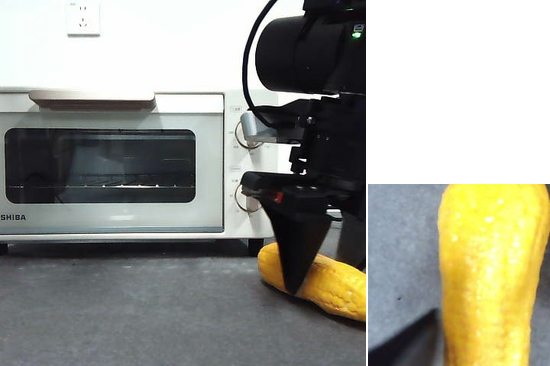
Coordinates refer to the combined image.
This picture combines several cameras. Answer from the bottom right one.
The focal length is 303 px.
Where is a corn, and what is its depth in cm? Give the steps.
Position in the image: (491, 278)
Endpoints: (442, 289), (537, 286)
Size in the image = √((537 - 442)² + (289 - 286)²) = 95 px
Actual size ≈ 3.4 cm
Depth = focal length × actual size / size in the image = 303 × 3.4 / 95 = 10.8 cm
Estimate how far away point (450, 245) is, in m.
0.101
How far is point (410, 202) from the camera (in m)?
0.132
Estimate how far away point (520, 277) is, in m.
0.102
